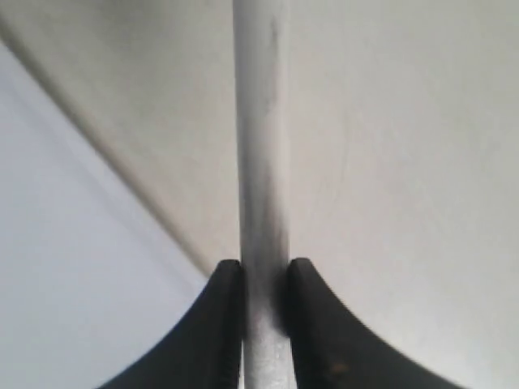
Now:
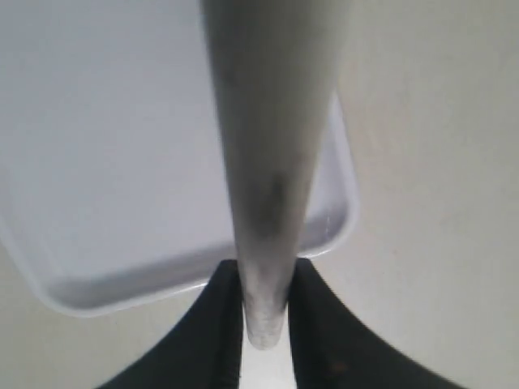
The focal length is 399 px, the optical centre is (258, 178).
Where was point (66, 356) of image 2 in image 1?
out of view
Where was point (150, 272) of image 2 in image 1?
out of view
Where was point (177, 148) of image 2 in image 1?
[15, 331]
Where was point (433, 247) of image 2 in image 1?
hidden
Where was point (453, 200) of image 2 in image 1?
[364, 279]
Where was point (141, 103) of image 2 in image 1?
out of view
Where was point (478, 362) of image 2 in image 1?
out of view
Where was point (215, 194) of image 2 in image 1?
[80, 366]
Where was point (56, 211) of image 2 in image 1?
out of view
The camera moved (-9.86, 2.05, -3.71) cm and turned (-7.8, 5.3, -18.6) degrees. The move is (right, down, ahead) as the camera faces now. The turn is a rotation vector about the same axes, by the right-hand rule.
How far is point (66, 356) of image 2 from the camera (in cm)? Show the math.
Same point in image 1: out of view, so can't triangulate
Depth by eye ≈ 26.2 cm
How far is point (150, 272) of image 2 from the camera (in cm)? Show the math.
Same point in image 1: out of view, so can't triangulate
Depth by eye ≈ 24.4 cm
